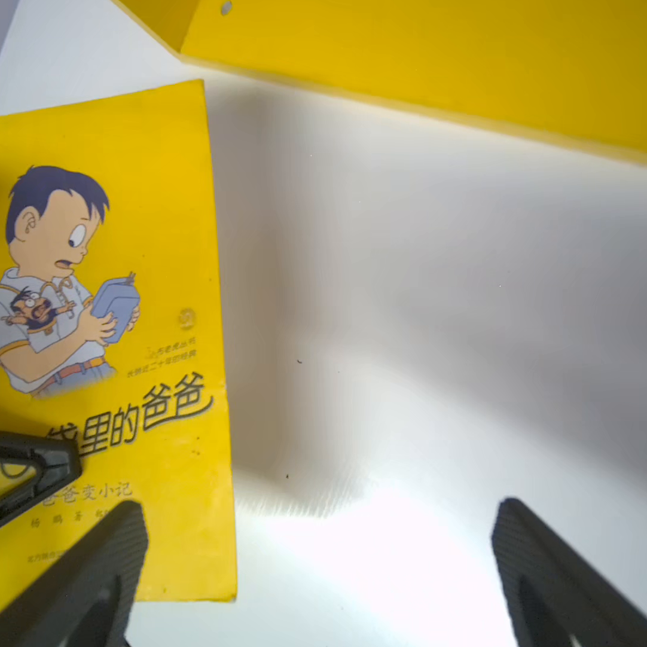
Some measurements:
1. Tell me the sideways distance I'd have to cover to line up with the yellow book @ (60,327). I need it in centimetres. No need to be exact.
12cm left
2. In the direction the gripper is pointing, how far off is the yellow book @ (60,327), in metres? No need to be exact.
0.09m
